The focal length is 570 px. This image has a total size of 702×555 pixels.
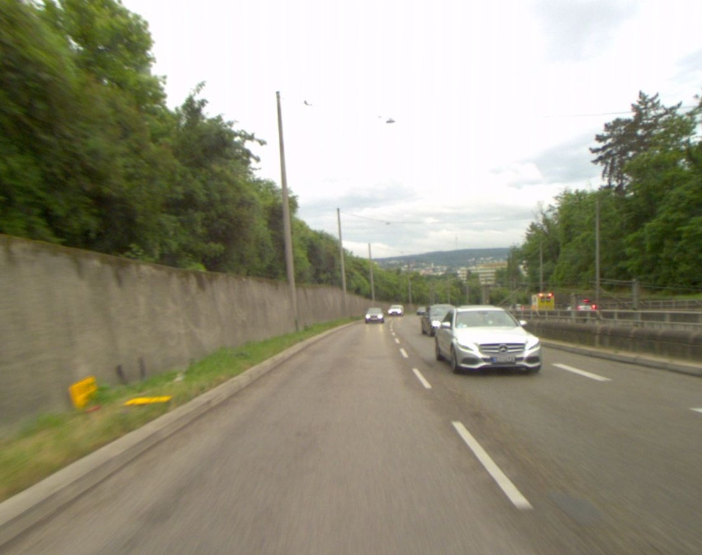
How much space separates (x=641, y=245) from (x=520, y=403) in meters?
55.6

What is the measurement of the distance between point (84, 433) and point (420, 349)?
14.6 metres

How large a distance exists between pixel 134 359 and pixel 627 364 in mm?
11153

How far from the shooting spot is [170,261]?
18091 mm

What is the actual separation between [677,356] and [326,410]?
8.34 metres

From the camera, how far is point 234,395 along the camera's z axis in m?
9.99

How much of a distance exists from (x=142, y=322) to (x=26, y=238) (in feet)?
8.42

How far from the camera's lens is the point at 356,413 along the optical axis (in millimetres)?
8690

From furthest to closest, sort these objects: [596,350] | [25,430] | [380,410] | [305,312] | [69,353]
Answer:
[305,312], [596,350], [380,410], [69,353], [25,430]

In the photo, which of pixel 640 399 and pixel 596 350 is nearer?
pixel 640 399

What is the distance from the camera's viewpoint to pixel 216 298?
1505cm

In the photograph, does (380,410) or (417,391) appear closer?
(380,410)

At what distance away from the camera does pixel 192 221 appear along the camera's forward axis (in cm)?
1709

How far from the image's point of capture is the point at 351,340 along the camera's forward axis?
83.1 feet

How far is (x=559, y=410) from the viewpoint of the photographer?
29.0 feet

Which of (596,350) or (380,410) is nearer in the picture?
(380,410)

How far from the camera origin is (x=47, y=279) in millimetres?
7343

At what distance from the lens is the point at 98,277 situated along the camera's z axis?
8728mm

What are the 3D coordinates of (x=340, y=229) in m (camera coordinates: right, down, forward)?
(-1.34, -4.99, 62.17)

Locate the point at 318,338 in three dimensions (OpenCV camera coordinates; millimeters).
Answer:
(-1505, 2639, 24276)

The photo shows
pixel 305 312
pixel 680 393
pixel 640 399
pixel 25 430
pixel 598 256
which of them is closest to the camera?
pixel 25 430

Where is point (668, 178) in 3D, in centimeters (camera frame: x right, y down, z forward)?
(2598, -801, 4914)

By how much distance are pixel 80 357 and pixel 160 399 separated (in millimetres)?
1376
